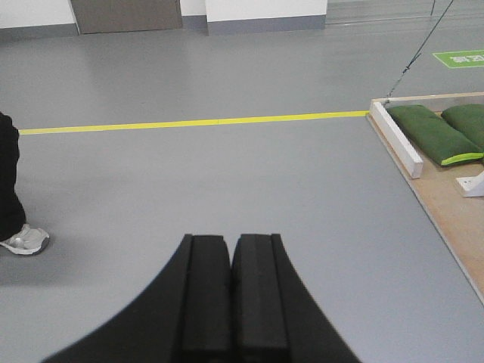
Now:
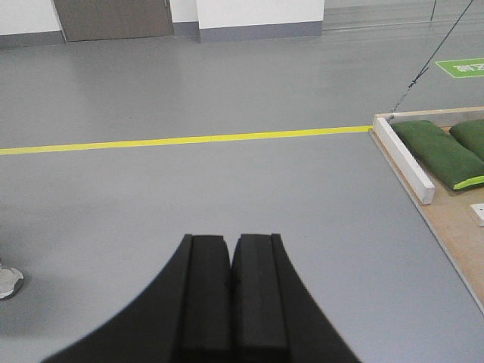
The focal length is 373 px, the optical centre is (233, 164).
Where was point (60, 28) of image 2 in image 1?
[74, 21]
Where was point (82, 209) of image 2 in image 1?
[99, 181]
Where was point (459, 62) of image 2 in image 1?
[455, 53]
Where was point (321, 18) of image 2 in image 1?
[325, 12]
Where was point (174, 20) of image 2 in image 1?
[183, 14]
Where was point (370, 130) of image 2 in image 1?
[367, 114]
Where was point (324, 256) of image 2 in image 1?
[320, 221]
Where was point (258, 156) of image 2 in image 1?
[261, 136]
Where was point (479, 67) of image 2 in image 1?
[474, 59]
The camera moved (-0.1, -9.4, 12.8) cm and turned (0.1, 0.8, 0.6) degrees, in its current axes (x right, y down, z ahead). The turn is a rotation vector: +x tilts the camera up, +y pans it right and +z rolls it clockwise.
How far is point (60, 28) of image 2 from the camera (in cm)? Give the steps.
In image 1: (74, 21)
Lens distortion: small
Corrected for the turn = (74, 21) rotated by (-0.1, -0.8, -0.6) degrees = (66, 23)
Parallax in x = 66 - 60 = 6 px, too small to triangulate
Depth by eye ≈ 318.1 cm
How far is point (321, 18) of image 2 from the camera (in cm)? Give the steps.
In image 1: (325, 12)
Lens distortion: small
Corrected for the turn = (325, 12) rotated by (-0.1, -0.8, -0.6) degrees = (318, 12)
Parallax in y = 12 - 18 = -6 px, too small to triangulate
Depth by eye ≈ 299.3 cm
